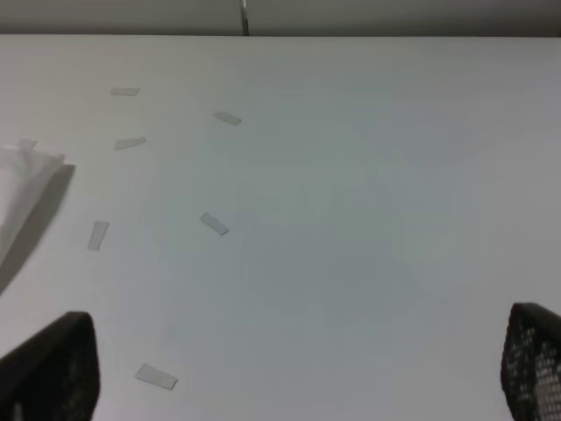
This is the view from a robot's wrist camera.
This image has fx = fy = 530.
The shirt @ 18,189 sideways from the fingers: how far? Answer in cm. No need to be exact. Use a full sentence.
Seen from the wrist camera, the shirt @ 18,189 is offset from the fingertips by 24 cm to the left.
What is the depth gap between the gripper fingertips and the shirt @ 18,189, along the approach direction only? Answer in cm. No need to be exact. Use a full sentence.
The remaining forward travel before the fingers are even with the shirt @ 18,189 is 36 cm.
